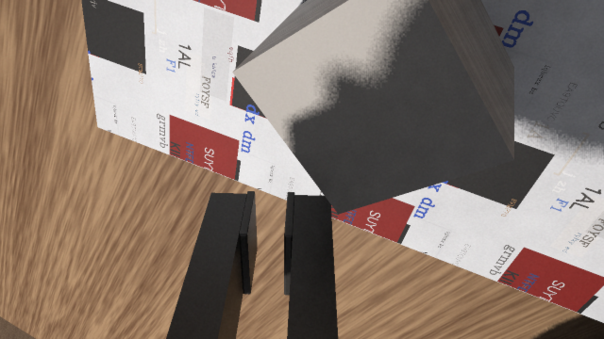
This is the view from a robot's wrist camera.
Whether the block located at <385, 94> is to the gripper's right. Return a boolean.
True
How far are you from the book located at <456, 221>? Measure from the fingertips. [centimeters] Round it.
Roughly 8 cm.
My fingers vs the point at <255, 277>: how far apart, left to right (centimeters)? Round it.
2 cm to the left.
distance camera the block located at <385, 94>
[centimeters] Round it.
Roughly 11 cm.
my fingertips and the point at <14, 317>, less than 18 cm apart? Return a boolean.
False
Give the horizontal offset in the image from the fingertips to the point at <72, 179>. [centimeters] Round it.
13 cm to the left.
